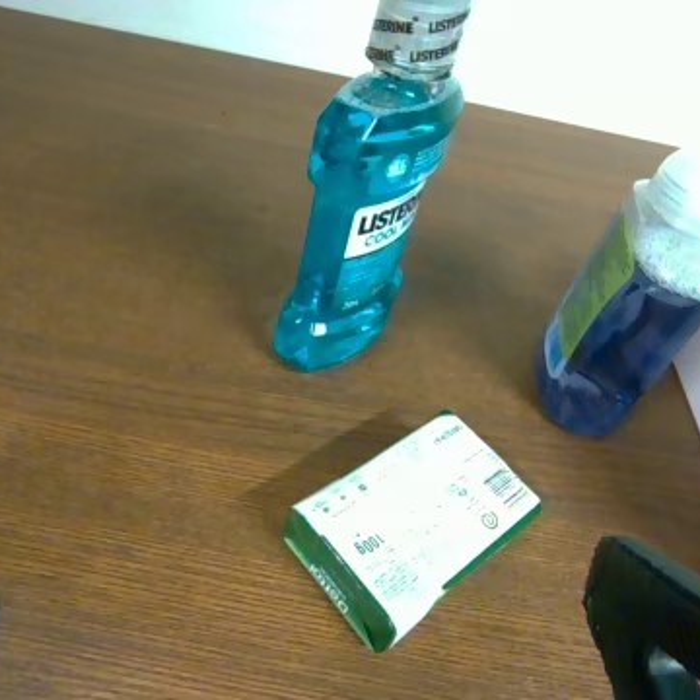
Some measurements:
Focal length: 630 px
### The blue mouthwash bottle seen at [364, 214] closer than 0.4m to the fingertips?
yes

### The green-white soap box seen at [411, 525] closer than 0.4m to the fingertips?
yes

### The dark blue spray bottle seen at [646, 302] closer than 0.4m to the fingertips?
yes

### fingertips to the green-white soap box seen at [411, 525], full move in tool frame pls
right by 0.042m / down by 0.086m / forward by 0.108m

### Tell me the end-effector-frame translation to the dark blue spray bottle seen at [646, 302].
right by 0.144m / down by 0.023m / forward by 0.171m

